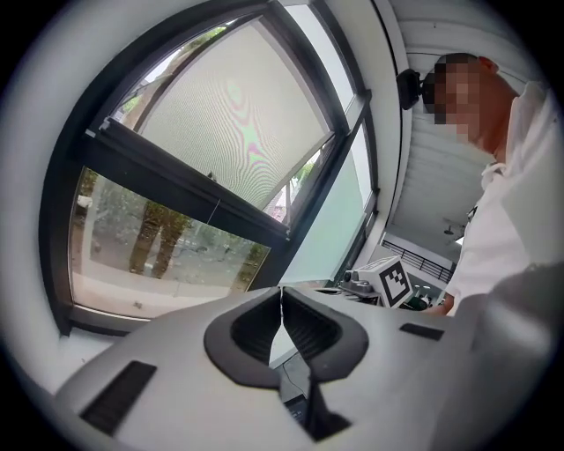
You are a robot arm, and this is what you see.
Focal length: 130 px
The z-distance from the camera to pixel (157, 244) is 464 millimetres.
Along the camera's viewing axis, pixel (387, 218) is 2608 millimetres out.
Measured from the camera, the closer of pixel (368, 194) and pixel (276, 114) is pixel (276, 114).
From the lens, pixel (300, 269) is about 1144 millimetres away.
The Euclidean distance from pixel (300, 269) to pixel (371, 185) measures 1915 millimetres.
